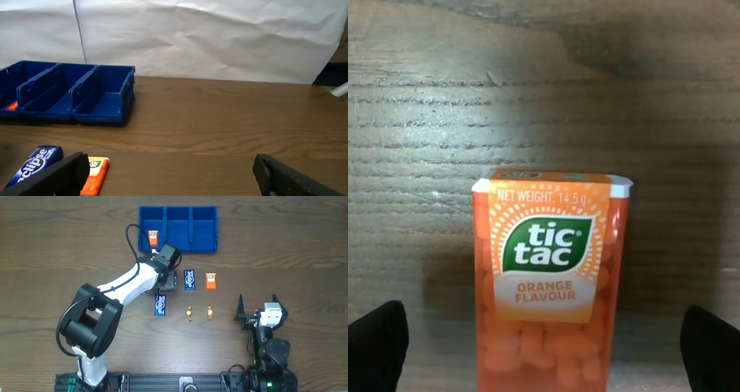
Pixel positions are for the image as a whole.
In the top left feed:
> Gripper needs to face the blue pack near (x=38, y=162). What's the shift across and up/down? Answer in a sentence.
That's 20.0 cm to the left and 12.9 cm down.
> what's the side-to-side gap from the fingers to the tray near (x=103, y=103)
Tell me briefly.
Estimate: 18.0 cm to the left.
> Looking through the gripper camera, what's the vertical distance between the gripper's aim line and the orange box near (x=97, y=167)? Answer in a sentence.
The orange box near (x=97, y=167) is 14.3 cm down.
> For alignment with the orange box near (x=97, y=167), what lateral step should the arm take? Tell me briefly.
Around 11.7 cm to the left.
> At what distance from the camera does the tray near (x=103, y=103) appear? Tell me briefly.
44.5 cm.
